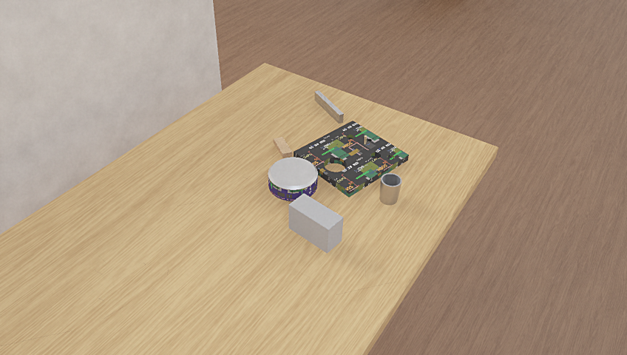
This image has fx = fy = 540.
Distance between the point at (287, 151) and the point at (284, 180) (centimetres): 11.3 centimeters
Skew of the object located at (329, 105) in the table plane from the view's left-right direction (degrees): 60 deg
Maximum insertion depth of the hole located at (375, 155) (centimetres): 0.9 centimeters
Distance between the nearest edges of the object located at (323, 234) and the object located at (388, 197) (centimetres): 11.3 centimeters
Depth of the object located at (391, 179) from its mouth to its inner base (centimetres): 4.1 centimeters
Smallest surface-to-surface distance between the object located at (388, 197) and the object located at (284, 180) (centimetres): 10.7 centimeters
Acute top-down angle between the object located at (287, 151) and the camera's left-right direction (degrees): 67 deg
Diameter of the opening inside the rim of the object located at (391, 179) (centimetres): 3.0 centimeters
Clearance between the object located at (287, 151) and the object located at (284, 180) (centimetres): 3.9 centimeters
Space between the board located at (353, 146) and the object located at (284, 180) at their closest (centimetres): 1.2 centimeters
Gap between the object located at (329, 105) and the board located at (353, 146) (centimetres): 2.0 centimeters
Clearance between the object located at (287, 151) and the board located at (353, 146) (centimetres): 0.4 centimeters
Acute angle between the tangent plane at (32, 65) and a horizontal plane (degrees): 90 deg
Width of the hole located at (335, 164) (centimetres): 4.1 centimeters
